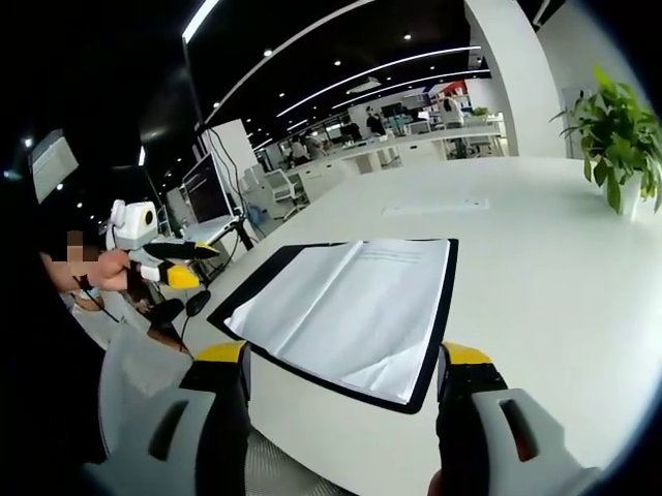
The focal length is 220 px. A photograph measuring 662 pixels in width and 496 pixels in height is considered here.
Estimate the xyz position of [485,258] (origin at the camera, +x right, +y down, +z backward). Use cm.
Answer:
(23.8, 1.0, -29.9)

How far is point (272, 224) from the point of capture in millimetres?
3658

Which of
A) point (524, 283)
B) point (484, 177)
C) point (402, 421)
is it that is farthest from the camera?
point (484, 177)

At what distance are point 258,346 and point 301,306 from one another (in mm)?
101

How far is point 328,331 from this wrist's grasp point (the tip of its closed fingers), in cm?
16.5

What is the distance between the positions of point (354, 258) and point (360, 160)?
293.3cm

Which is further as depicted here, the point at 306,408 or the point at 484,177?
the point at 484,177

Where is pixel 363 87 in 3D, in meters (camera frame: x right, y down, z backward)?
(0.657, -4.522, -4.684)

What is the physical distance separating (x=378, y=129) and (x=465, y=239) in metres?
5.38

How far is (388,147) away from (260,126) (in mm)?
4139

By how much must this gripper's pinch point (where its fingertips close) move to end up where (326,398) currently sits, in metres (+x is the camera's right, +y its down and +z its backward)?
(-0.019, 0.102, -0.080)

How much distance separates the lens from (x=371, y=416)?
0.17 m

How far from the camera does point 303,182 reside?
3115mm

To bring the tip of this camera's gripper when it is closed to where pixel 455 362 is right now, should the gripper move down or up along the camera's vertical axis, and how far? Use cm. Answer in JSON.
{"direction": "up", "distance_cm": 2.0}

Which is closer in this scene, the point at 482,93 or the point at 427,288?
the point at 427,288

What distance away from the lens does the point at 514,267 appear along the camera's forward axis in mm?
255

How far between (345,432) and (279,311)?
0.24 meters

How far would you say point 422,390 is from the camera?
0.584 feet

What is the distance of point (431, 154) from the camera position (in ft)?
6.76

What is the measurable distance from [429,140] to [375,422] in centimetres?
247.2

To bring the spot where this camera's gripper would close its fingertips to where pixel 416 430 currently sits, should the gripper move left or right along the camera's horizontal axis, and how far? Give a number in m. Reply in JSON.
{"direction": "right", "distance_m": 0.067}

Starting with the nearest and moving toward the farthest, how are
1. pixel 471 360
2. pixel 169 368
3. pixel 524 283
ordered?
pixel 471 360, pixel 524 283, pixel 169 368

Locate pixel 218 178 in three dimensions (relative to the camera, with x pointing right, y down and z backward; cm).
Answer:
(-38.1, -23.6, -58.6)

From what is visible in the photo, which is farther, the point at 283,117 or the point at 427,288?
the point at 283,117

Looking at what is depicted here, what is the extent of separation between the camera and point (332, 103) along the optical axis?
4970 millimetres

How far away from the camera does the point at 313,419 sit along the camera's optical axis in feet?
0.61

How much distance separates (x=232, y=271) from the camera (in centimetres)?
63.7
